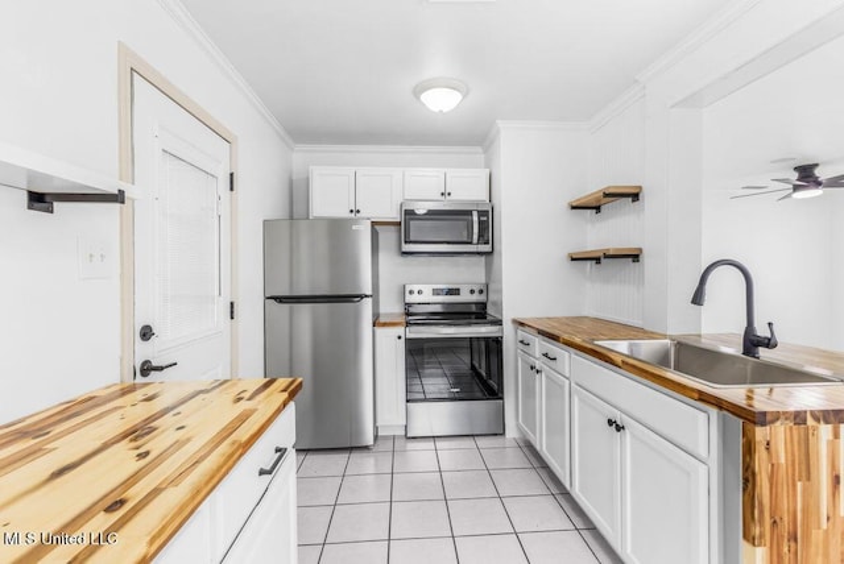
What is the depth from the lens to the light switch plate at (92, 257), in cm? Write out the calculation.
Edge pixels: (94, 236), (94, 279)
Physical size across the line of sight ≈ 13.8 cm
Size in pixels = 279 - 236 = 43 px
Focal length ≈ 400 px
Distance from the camera = focal length × physical size / size in pixels = 400 × 13.8 / 43 = 128.4 cm
